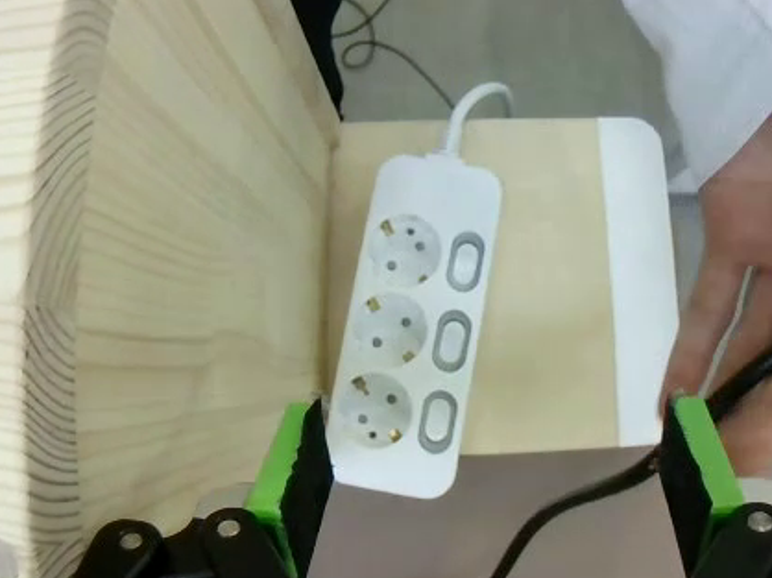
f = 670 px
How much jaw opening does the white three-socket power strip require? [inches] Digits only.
2.7
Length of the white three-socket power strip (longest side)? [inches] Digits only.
7.0
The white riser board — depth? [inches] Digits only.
15.0
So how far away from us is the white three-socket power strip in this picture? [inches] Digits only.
13.2
